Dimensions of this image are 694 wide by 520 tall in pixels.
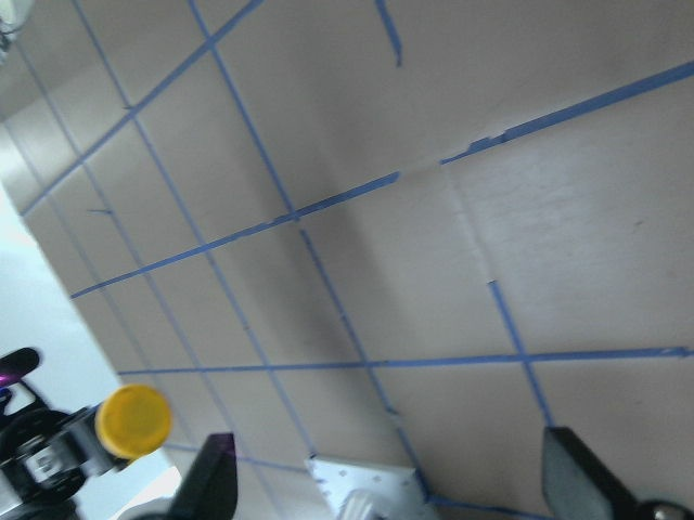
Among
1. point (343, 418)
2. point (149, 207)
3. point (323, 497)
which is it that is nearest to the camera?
point (343, 418)

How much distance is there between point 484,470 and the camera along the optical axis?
0.676m

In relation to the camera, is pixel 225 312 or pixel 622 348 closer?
pixel 622 348

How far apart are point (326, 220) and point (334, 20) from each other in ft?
0.777

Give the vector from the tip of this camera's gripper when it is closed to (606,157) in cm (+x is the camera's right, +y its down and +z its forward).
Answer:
(20.2, -14.3, 26.0)

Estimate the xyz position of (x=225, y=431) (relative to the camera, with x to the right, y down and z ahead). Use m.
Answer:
(-0.284, 0.389, 1.111)

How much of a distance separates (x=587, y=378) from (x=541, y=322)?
0.246ft

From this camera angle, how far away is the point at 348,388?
774 mm

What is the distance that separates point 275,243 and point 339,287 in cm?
11.9

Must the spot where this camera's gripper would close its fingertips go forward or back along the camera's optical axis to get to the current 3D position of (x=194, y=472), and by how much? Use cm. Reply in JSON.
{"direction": "back", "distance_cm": 3.8}

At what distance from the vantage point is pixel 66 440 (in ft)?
1.001

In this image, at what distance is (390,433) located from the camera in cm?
76.2

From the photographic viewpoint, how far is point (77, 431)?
1.006 feet

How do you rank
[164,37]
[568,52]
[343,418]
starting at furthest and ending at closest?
[343,418] > [164,37] > [568,52]

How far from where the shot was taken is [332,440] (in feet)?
2.856

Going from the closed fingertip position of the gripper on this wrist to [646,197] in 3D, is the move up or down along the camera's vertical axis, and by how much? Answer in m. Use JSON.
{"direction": "up", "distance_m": 0.109}

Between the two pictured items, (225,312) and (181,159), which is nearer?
(181,159)

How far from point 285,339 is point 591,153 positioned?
1.807 ft

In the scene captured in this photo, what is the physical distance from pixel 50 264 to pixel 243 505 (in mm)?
794

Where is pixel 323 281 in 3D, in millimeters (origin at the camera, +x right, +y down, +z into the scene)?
(-41, 34, 701)

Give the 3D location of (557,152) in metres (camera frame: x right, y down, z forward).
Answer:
(0.180, -0.092, 0.442)

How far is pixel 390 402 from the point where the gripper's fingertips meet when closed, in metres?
0.592

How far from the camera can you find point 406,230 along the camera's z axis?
1.895 feet

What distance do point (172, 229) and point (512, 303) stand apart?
23.66 inches

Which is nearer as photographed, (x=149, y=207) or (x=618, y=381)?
(x=618, y=381)

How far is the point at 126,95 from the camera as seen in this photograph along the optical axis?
78.7cm

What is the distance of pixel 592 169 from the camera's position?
0.431m
